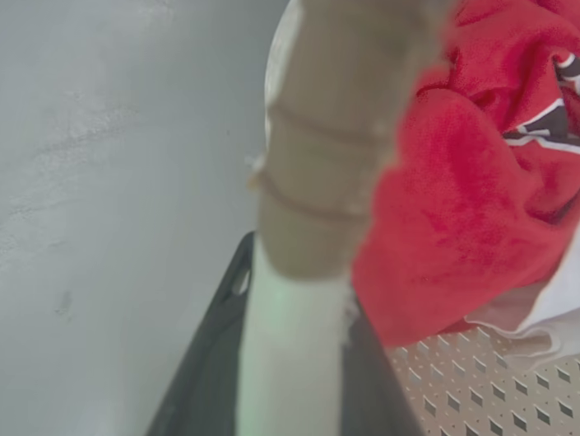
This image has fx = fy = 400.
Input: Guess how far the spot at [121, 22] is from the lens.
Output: ~20.5 cm
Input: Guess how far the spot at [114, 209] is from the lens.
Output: ~24.1 cm
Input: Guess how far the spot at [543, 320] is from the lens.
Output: ~20.1 cm
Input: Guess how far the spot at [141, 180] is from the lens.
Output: ~23.8 cm
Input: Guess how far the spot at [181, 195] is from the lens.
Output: ~24.2 cm
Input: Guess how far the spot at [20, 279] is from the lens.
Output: ~25.2 cm
